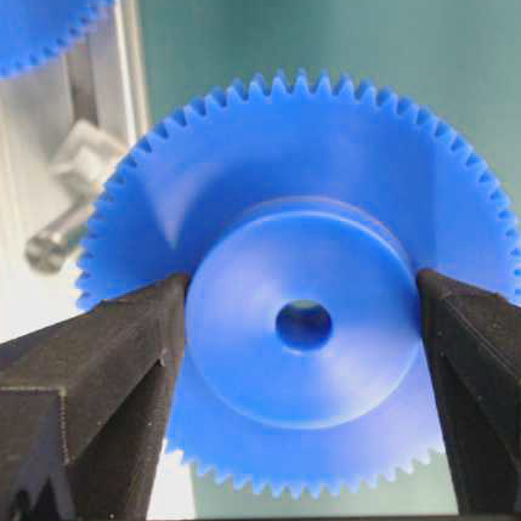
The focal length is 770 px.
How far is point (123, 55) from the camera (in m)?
0.249
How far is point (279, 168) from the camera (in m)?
0.165
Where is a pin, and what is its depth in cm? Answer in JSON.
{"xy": [60, 239], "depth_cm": 27.1}
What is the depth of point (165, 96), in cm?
28.0
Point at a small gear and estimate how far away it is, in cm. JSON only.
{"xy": [304, 321], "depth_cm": 17.2}
